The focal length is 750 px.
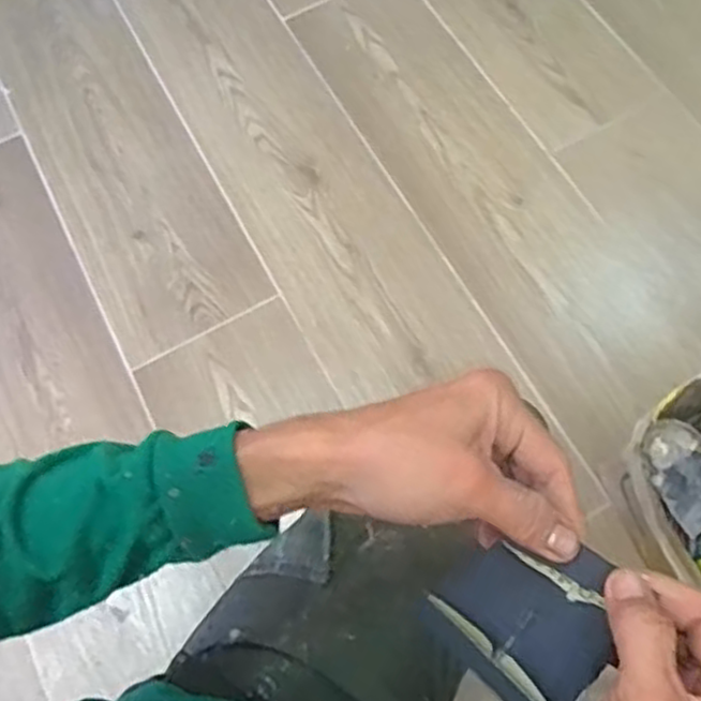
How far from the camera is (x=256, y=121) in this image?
1023 millimetres

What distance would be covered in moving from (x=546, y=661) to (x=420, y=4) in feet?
3.219

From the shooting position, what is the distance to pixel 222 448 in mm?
349

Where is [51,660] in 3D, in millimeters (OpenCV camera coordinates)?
(-311, 321, 828)

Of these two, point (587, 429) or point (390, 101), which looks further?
point (390, 101)

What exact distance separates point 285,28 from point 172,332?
485 mm

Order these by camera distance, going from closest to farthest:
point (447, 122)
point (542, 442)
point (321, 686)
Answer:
1. point (542, 442)
2. point (321, 686)
3. point (447, 122)

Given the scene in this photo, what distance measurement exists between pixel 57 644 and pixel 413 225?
2.032 feet

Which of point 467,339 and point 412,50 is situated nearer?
point 467,339

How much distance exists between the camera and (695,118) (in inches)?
38.14

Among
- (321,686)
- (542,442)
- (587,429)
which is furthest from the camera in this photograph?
(587,429)

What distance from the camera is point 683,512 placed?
0.697 meters

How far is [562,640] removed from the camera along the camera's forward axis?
1.089 feet

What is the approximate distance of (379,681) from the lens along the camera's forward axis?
0.542 meters

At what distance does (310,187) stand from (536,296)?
0.327 metres

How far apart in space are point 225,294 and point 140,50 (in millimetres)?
415

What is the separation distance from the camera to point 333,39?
1.056 m

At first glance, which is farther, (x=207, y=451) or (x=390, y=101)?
(x=390, y=101)

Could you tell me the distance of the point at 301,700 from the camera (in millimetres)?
536

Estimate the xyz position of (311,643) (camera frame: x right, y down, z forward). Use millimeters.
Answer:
(-27, 203, 546)

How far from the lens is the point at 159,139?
1.018 metres

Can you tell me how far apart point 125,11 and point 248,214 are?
40.5 cm

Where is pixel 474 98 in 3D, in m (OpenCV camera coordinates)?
(0.172, -0.352, 1.013)
